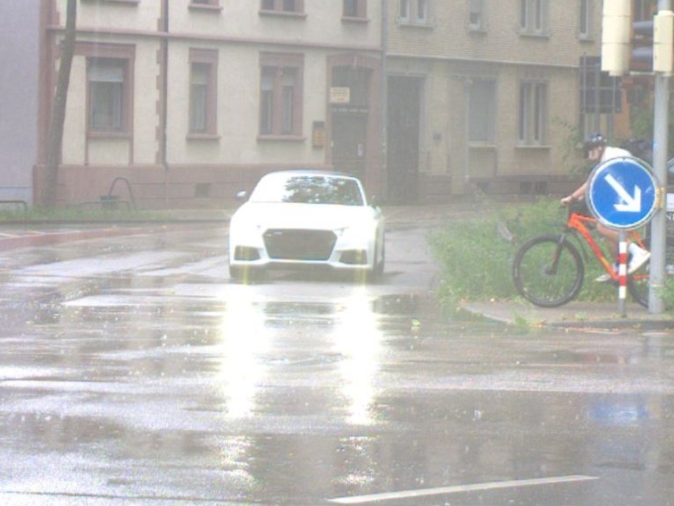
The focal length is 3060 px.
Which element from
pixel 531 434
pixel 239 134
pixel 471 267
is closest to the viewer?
pixel 531 434

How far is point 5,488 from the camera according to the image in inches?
491

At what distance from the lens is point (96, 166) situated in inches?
2903

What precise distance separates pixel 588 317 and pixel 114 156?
47.3 m

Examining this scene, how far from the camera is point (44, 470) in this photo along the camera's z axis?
523 inches

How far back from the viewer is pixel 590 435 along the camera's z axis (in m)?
27.7

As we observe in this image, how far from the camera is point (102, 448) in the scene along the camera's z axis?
14.2 meters

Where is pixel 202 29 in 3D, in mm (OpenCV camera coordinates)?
(-3421, -5656, 77674)

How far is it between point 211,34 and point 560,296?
50891 millimetres

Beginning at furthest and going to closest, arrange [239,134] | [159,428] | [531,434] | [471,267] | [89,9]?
[239,134] > [89,9] > [471,267] > [531,434] > [159,428]

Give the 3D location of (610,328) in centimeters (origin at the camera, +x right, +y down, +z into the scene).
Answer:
(244, 67, 2747)

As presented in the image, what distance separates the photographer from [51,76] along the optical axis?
72196mm

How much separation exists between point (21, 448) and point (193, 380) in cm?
406

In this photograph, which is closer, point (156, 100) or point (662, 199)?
point (662, 199)

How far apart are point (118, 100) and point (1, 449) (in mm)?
60859

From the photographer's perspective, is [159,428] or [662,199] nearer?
[159,428]

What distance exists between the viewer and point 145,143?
7552 cm

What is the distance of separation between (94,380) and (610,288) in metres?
10.5

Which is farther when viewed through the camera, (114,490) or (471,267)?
(471,267)

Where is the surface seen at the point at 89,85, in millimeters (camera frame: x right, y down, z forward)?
(-5460, -3669, 67456)

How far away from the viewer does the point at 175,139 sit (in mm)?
76591

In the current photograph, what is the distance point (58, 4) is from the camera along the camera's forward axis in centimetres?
7242

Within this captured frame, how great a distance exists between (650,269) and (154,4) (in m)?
48.9
